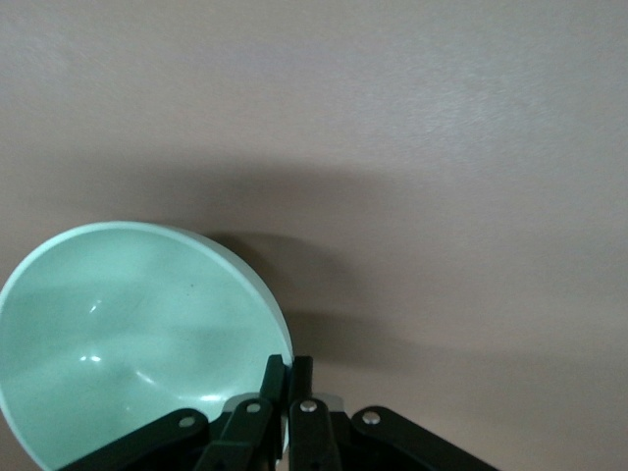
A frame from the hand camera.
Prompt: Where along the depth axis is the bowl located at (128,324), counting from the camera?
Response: 18.7 centimeters.

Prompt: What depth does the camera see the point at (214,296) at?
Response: 18.1 centimeters.

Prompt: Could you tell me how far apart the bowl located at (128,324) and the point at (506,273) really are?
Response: 18.5 centimeters.

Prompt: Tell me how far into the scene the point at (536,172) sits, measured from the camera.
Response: 16.8 centimeters.

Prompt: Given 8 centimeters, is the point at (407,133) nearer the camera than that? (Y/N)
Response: N.

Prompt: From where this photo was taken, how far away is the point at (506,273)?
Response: 17.9 centimeters.

